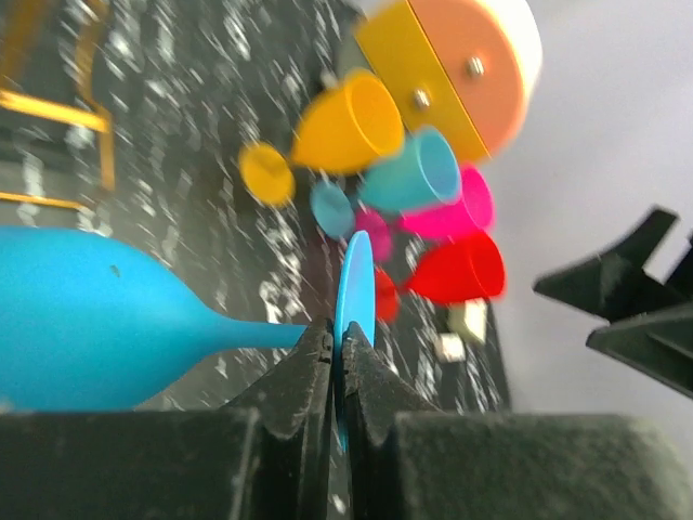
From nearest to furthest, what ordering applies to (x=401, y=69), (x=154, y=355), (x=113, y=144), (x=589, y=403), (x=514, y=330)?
(x=154, y=355)
(x=113, y=144)
(x=401, y=69)
(x=589, y=403)
(x=514, y=330)

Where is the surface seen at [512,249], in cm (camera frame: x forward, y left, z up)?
(92.2, -32.7, 2.0)

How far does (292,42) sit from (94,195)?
0.370 metres

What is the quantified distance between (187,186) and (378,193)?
0.676 feet

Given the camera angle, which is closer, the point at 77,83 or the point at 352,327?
the point at 352,327

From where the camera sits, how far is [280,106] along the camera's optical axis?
0.592 m

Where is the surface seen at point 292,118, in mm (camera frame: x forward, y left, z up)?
(606, 69, 182)

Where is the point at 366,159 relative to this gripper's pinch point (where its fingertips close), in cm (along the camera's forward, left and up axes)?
(31.5, -2.3, 11.8)

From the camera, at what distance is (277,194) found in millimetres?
551

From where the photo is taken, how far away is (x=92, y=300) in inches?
5.80

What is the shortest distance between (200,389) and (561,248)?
2.287 ft

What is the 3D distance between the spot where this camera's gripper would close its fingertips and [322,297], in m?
0.420

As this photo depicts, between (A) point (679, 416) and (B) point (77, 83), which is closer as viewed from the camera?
(B) point (77, 83)

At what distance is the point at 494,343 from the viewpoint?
859 millimetres

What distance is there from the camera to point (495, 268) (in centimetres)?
57.8

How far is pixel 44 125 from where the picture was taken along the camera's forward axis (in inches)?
15.02

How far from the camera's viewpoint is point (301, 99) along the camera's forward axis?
627mm

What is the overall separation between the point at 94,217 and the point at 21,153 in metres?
0.071

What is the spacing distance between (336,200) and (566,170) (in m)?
0.489

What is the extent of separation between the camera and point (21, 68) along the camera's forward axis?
1.240ft

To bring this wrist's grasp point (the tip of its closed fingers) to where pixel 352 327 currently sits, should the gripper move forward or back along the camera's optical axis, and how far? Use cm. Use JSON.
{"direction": "back", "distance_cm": 2.6}

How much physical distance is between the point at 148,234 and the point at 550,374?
74.3cm

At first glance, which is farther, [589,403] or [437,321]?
[589,403]

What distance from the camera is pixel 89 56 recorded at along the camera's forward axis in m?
0.423

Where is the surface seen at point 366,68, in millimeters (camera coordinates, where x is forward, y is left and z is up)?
(601, -26, 245)

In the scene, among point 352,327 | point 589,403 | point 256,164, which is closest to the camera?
point 352,327

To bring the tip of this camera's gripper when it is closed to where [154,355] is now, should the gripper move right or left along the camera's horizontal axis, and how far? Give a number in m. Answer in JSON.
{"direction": "left", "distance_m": 0.060}
